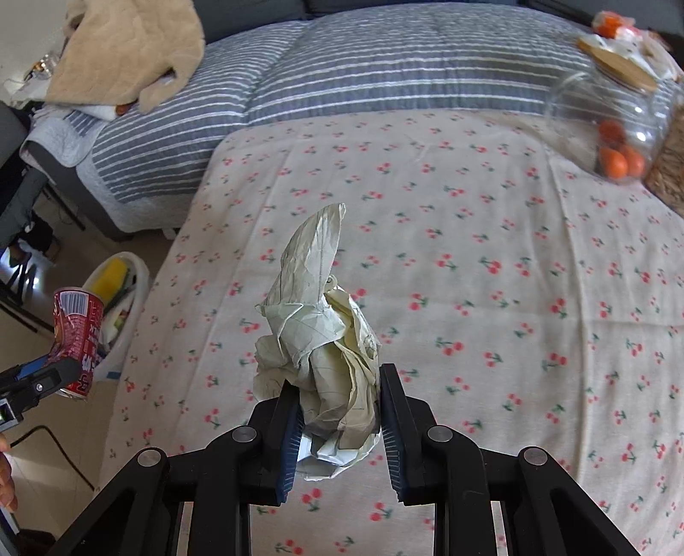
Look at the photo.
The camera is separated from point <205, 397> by 21 centimeters.
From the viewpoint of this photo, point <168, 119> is 43 centimeters away.
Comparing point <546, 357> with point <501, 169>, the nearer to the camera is point <546, 357>.
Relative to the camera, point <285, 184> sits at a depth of 32 centimeters.
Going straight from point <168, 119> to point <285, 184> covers 35 centimeters.
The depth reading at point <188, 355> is 24 centimeters.
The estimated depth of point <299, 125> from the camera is 37 centimeters.
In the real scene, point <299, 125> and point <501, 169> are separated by 27 centimeters, point to point.
